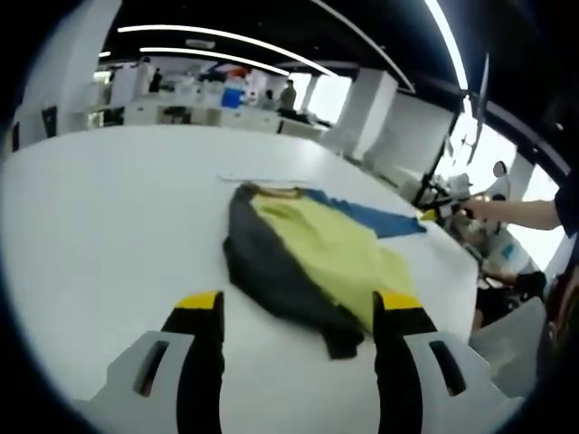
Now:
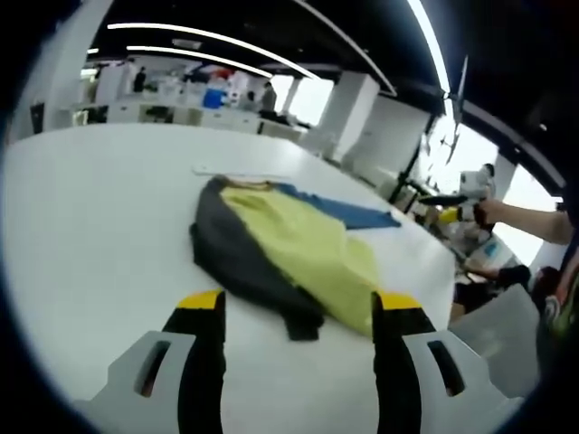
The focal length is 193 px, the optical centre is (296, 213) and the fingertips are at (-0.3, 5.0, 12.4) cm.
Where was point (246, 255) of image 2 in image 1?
[284, 272]
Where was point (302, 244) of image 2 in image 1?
[337, 257]
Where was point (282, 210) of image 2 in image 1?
[314, 219]
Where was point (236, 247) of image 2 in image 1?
[273, 263]
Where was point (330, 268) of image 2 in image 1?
[366, 282]
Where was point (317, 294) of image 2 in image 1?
[355, 310]
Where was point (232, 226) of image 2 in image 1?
[266, 239]
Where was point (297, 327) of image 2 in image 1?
[336, 345]
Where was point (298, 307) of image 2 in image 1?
[338, 326]
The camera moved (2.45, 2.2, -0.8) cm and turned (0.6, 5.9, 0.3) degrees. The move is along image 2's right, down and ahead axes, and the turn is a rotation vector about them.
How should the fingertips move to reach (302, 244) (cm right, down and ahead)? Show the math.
Match in image 1: (337, 257)
Lens distortion: too large to triangulate
Depth: about 29.9 cm
Right of the camera = (x - centre x) * depth / focal length = (302 - 296) * 29.9 / 193 = 0.9 cm
Down from the camera = (y - centre y) * depth / focal length = (244 - 213) * 29.9 / 193 = 4.8 cm
From the fingertips = (right, down, depth) - fingertips = (0.9, 4.8, 29.9) - (-0.3, 5.0, 12.4) = (1.2, -0.2, 17.5) cm
If I closed now, would that point be between the fingertips? no
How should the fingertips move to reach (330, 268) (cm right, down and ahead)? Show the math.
Match in image 1: (366, 282)
Lens distortion: too large to triangulate
Depth: about 22.3 cm
Right of the camera: about 4.1 cm
Down from the camera: about 6.6 cm
From the fingertips = (right, down, depth) - fingertips = (4.1, 6.6, 22.3) - (-0.3, 5.0, 12.4) = (4.4, 1.6, 9.9) cm
If I closed now, would that point be between the fingertips? no
